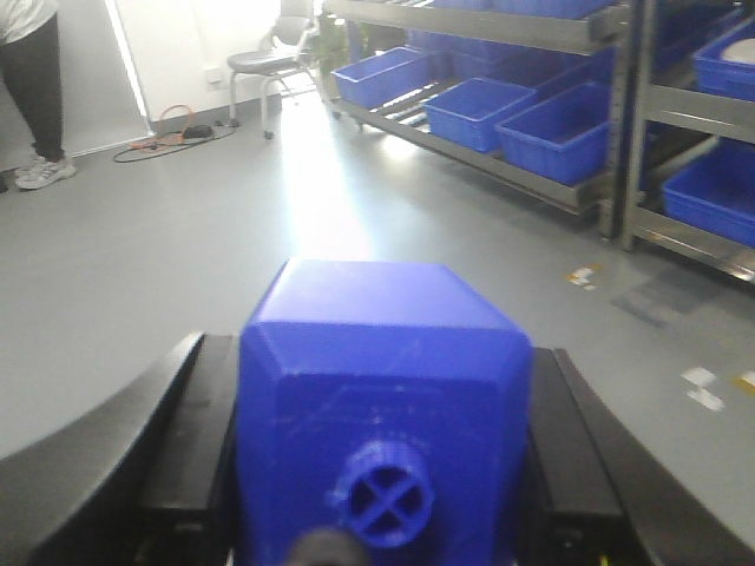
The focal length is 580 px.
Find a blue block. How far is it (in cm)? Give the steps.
Location: (383, 377)
Opposite edges: (237, 413), (526, 413)
Span in pixels = 526 − 237 = 289 px
Physical span ≈ 4.1 cm
Depth = focal length × physical span ÷ span in pixels = 580 × 4.1 ÷ 289 = 8.2 cm
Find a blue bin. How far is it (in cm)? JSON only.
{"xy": [538, 150], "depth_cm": 202.4}
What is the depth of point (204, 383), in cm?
9.7
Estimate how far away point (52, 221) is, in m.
2.817
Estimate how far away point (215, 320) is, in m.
1.943
